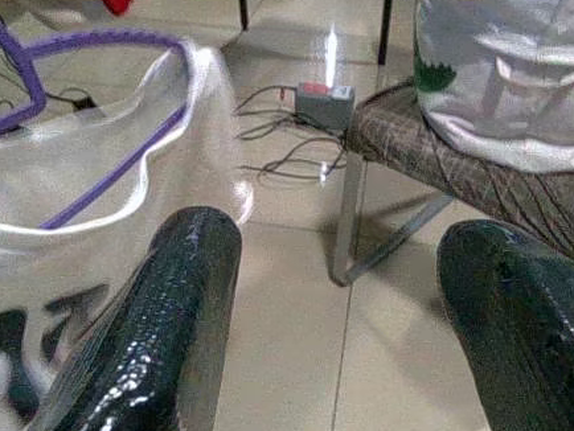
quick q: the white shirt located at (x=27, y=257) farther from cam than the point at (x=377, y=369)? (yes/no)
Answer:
no
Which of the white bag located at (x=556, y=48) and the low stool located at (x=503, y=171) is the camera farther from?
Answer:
the low stool
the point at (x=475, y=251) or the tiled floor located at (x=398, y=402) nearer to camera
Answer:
the point at (x=475, y=251)
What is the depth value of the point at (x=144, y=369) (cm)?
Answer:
approximately 5.9 cm
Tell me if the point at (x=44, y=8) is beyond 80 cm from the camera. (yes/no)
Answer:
no
